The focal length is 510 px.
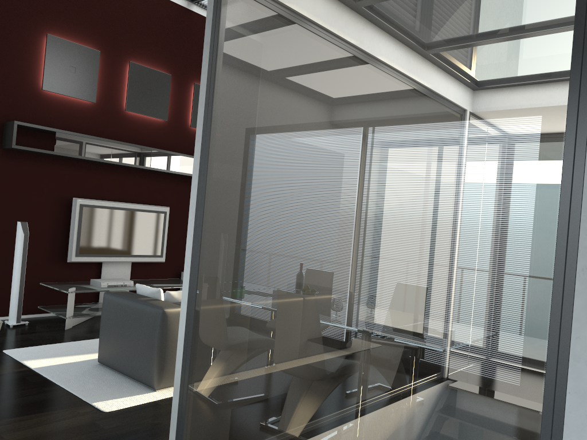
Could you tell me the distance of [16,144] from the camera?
5945 millimetres

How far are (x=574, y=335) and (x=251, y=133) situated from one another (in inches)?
60.7

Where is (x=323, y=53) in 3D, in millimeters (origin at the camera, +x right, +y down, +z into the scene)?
(123, -696, 2124)

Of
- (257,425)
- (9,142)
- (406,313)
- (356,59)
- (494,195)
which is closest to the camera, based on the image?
(494,195)

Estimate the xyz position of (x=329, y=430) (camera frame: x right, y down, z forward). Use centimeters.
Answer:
(14, 82, 199)

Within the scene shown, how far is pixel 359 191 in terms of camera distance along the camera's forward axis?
196 centimetres

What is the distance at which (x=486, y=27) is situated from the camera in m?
1.68

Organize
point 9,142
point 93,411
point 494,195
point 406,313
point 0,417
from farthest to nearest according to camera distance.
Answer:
1. point 9,142
2. point 93,411
3. point 0,417
4. point 406,313
5. point 494,195

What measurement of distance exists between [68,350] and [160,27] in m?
4.70

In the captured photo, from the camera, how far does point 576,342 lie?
145 cm

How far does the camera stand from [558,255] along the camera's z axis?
1.49m

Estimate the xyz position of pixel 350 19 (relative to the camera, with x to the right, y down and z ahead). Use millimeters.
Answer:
(229, -805, 2042)

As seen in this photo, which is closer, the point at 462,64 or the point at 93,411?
the point at 462,64

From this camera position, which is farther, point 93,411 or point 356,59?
point 93,411

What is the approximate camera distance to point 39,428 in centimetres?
317

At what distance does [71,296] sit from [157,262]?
1.83 m

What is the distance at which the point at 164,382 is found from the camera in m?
4.01

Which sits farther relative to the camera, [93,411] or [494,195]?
[93,411]

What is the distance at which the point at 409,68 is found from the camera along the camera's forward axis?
1.85 m

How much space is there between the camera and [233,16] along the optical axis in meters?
2.51

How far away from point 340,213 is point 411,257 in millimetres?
352

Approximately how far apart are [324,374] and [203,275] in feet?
2.78

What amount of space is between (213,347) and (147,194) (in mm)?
5245
